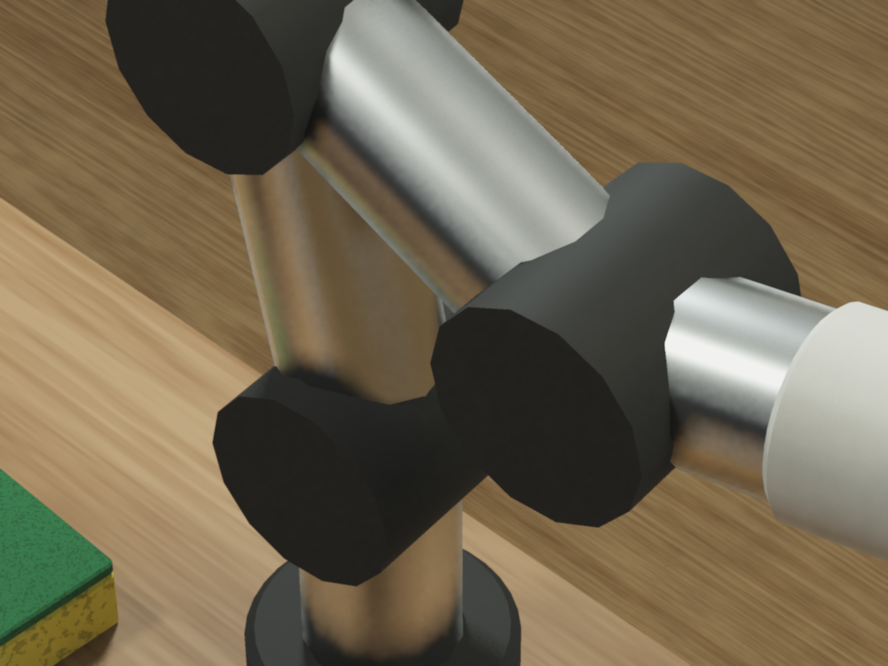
Does the surface at (x=829, y=59) appear deeper in the image than the surface at (x=539, y=507)?
Options: No | Yes
Yes
Estimate the camera's range to the surface at (x=312, y=591).
Options: 1.17 meters | 0.57 meters
1.17 meters
Depth order question: does the surface at (x=707, y=633) come after the surface at (x=593, y=169) going away from the camera?
Options: Yes | No
No
What's the distance to the surface at (x=807, y=55) from the camera position?
Options: 3.03 meters | 1.13 meters | 1.85 meters | 0.69 meters
3.03 meters
If you measured straight from the surface at (x=539, y=507) to the surface at (x=593, y=169) with a ruler, what would you get?
Options: 1.93 meters | 4.16 meters
1.93 meters
The surface at (x=169, y=2) closer than 0.7 meters to the lens?
Options: No | Yes
No
How far is the surface at (x=169, y=2) from the surface at (x=829, y=59)?
Options: 2.08 meters | 1.41 meters
2.08 meters
What's the length of the vector from the surface at (x=707, y=633) to the surface at (x=312, y=591)?
Options: 4.17 meters | 1.35 meters | 2.37 meters
1.35 meters
